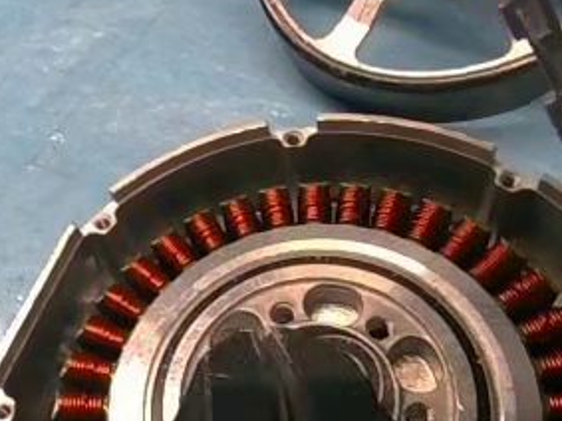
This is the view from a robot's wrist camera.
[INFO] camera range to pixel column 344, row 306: 0.13m
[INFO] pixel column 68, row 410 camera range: 0.12m
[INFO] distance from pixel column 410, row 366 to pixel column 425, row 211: 0.03m
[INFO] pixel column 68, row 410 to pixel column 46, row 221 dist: 0.07m
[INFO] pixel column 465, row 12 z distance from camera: 0.19m
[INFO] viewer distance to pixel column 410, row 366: 0.12m
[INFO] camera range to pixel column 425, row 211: 0.13m
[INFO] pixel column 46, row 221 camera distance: 0.17m
